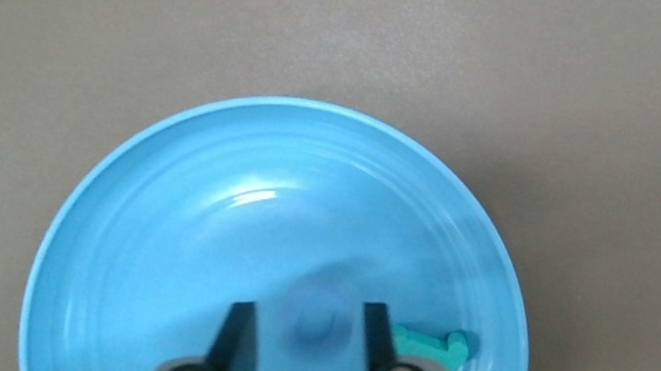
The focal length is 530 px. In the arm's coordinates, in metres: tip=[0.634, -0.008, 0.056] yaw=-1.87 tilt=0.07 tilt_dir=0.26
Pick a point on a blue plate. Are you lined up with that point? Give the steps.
Blue plate: pixel (301, 208)
Going straight down, the gripper lands at: (322, 273)
Offset right in the image: about -0.009 m
Offset up in the image: about 0.028 m
Image right, in the arm's axes = (cos(yaw), sin(yaw)) = (cos(-1.87), sin(-1.87)) = (-0.295, -0.956)
Image up, in the arm's axes = (-sin(yaw), cos(yaw)) = (0.956, -0.295)
Move = offset right * image right + offset up * image up = -0.009 * (-0.295, -0.956) + 0.028 * (0.956, -0.295) = (0.029, 0.000) m
Target = tip + move = (0.634, -0.008) + (0.029, 0.000) = (0.663, -0.008) m
Length of the move = sqrt(0.029^2 + 0.000^2) = 0.029 m
Lined up (within 0.02 m)? 0.029 >= 0.02, so no
